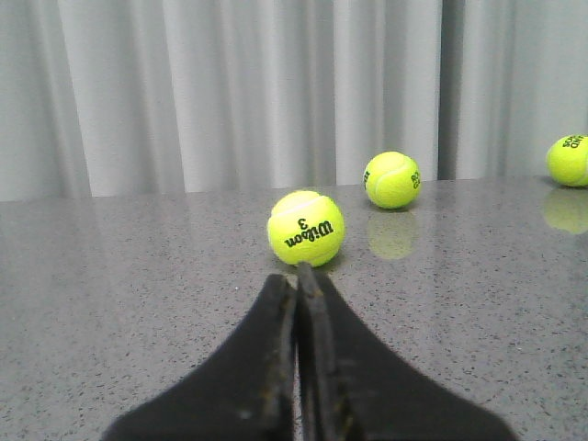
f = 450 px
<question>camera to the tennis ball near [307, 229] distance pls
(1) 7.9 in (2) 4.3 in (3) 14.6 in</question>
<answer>(3)</answer>
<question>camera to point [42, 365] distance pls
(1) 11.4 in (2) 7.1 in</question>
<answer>(1)</answer>
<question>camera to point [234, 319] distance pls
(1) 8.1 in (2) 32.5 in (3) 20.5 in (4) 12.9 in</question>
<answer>(4)</answer>
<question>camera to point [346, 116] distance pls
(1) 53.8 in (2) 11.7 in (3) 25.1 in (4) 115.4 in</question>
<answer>(3)</answer>
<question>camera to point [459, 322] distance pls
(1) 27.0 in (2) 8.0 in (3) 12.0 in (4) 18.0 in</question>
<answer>(3)</answer>
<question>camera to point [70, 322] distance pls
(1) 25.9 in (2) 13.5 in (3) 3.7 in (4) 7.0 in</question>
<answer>(2)</answer>
